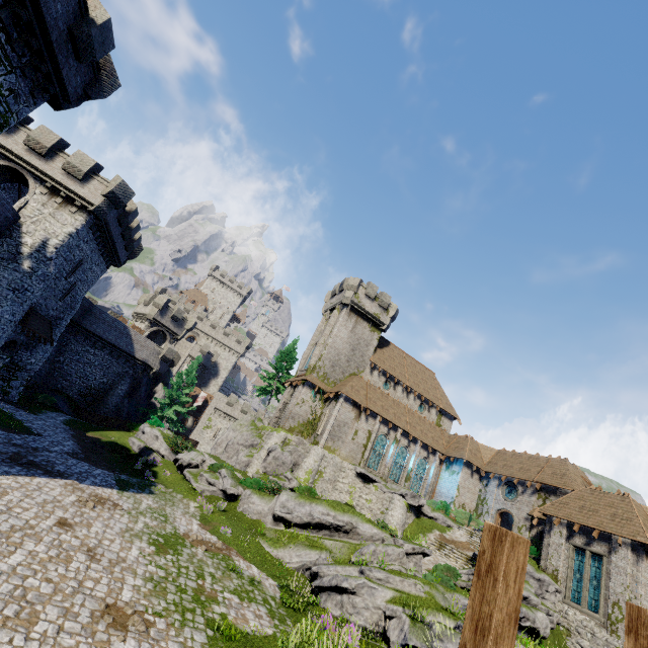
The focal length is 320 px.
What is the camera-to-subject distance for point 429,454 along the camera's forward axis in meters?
36.9

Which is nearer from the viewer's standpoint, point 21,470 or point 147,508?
point 21,470

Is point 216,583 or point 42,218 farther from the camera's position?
point 42,218

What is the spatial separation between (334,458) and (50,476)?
22.7 m

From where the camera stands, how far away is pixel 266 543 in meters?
18.2

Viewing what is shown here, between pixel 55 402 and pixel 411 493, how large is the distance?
35924mm

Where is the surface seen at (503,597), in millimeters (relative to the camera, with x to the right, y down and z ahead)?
(1808, 2756, 3260)

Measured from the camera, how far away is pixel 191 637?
323 inches

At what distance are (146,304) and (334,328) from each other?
90.9 feet

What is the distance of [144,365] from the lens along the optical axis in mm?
40188

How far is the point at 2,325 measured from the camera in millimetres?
19859

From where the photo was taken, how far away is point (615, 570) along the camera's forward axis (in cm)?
2095

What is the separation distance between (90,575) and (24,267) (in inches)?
810

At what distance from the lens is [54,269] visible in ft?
72.6

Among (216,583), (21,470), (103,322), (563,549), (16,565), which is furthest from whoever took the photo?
(103,322)

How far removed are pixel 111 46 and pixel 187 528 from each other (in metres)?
22.4

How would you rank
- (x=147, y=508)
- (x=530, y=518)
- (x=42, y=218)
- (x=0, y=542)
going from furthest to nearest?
(x=530, y=518) > (x=42, y=218) > (x=147, y=508) > (x=0, y=542)

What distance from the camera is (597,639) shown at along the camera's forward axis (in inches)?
780

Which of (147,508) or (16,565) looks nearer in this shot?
(16,565)

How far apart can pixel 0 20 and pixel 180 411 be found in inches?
1364

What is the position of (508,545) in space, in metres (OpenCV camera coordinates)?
(1.96, 2.34, 3.43)

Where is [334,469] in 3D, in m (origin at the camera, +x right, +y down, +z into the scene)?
(1.02, 13.93, 31.06)

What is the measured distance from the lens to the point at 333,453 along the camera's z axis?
31969mm
